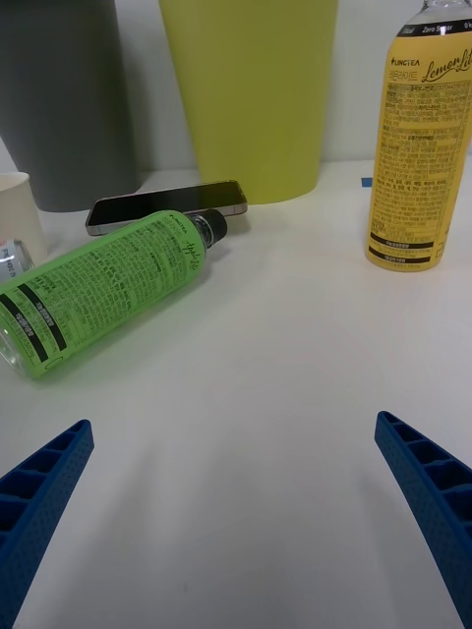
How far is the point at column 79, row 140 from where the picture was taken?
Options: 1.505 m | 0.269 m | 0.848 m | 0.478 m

0.478 m

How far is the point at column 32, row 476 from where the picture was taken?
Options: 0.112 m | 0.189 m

0.112 m

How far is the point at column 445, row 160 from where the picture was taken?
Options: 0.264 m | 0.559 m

0.264 m

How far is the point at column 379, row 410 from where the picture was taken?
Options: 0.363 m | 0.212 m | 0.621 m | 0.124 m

0.212 m

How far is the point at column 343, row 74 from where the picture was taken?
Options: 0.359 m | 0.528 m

0.528 m

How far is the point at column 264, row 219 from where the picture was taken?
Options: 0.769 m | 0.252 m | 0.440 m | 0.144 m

0.440 m

